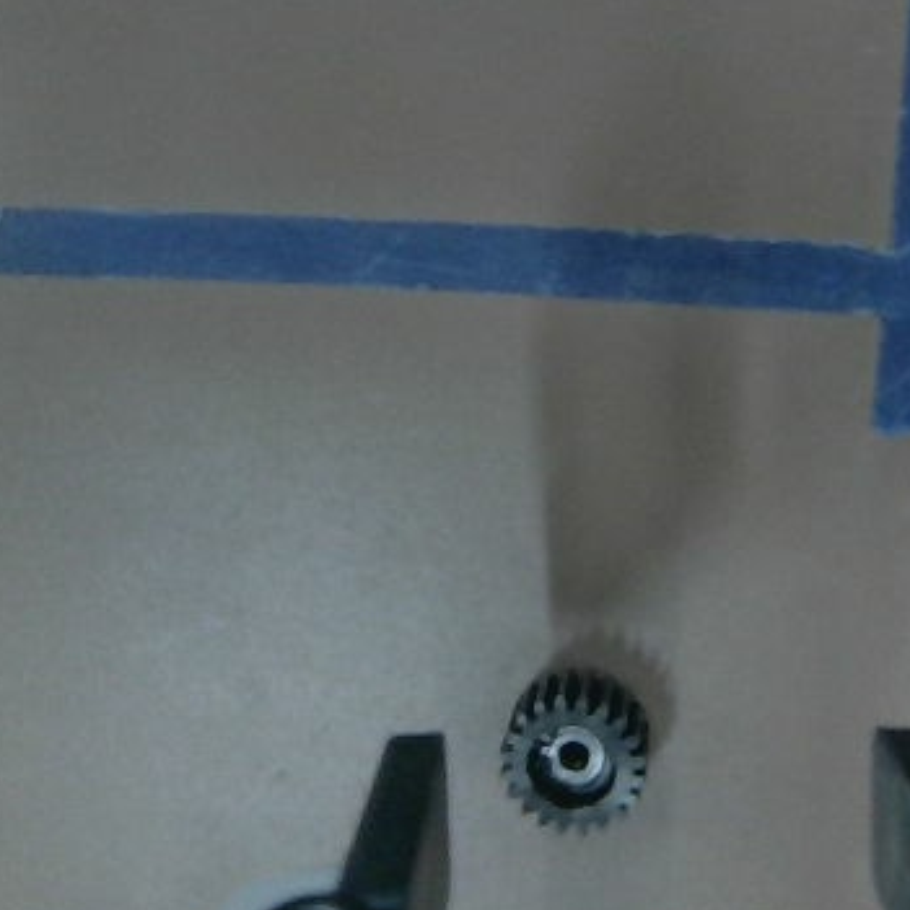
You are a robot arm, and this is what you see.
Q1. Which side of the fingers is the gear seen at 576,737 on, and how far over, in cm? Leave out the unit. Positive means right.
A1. -1.0

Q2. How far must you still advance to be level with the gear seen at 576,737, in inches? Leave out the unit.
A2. 0.8

